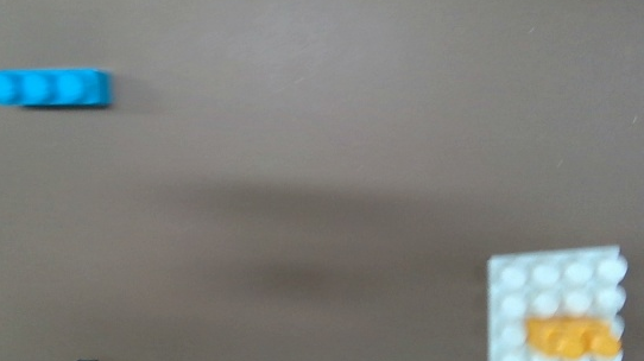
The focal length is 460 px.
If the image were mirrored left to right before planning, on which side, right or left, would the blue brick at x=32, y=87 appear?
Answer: right
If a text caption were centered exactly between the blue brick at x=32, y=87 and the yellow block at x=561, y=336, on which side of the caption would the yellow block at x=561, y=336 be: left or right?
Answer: right
